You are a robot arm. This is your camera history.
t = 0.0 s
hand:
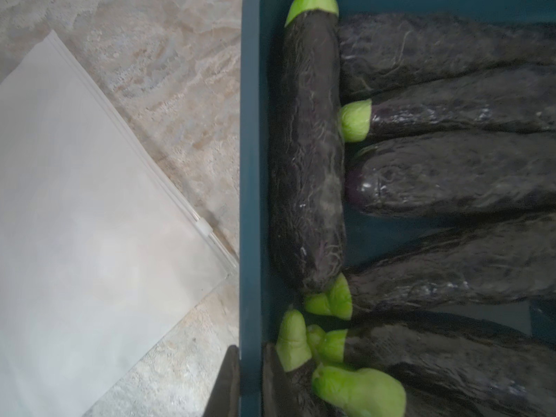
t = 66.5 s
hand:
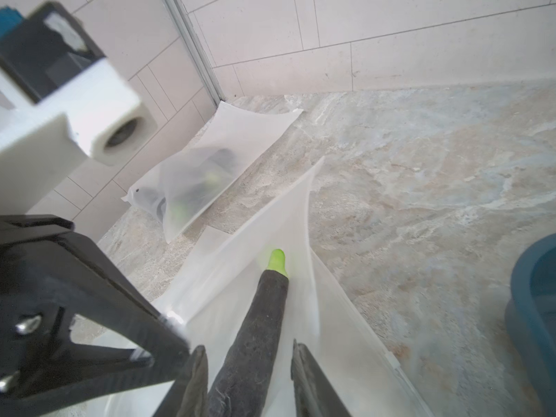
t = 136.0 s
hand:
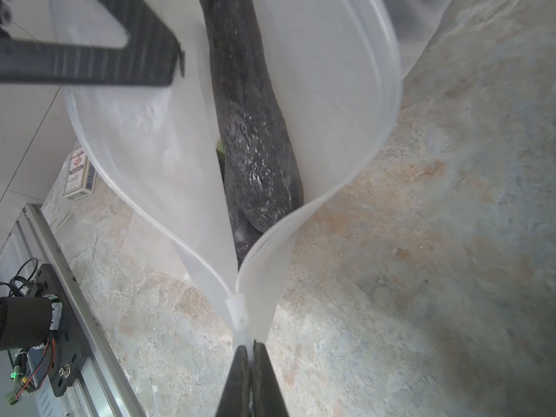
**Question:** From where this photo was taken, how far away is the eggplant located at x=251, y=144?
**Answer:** It's 12.0 cm away.

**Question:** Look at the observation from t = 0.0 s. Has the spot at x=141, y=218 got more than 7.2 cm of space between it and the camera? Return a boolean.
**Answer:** True

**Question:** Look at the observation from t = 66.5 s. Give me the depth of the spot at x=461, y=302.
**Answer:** Looks like 23.5 cm.

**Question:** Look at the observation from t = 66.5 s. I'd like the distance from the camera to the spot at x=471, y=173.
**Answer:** Around 31.2 cm.

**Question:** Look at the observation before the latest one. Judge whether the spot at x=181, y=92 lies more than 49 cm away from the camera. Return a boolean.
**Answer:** True

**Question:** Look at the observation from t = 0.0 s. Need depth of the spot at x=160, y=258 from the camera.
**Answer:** I'd say 16.2 cm.

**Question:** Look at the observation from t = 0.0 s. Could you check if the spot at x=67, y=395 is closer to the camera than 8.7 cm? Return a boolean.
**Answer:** False

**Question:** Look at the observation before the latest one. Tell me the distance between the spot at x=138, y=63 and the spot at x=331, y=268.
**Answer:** It's about 62.2 cm.

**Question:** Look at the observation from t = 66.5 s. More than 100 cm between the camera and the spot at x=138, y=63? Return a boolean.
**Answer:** False

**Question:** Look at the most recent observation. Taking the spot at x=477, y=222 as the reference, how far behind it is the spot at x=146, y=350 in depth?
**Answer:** By about 6.6 cm.

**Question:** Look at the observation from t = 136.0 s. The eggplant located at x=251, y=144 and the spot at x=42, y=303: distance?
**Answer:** Around 39.1 cm.

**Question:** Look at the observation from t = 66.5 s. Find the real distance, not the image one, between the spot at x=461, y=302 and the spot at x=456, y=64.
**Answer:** They're about 35.2 cm apart.

